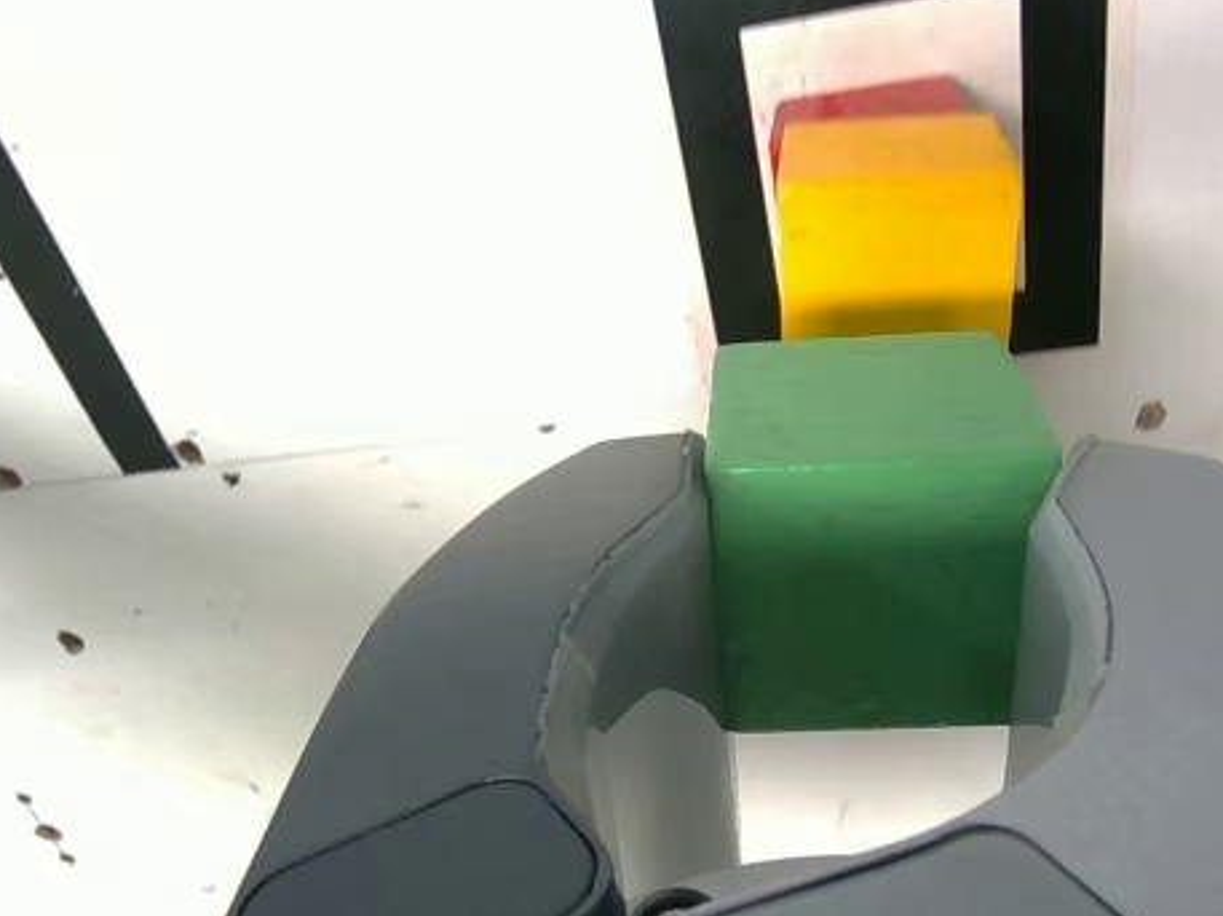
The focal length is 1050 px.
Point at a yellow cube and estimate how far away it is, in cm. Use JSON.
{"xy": [900, 207], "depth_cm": 16.9}
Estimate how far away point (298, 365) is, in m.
0.29
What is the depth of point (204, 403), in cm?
30.1
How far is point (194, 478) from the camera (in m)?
0.32
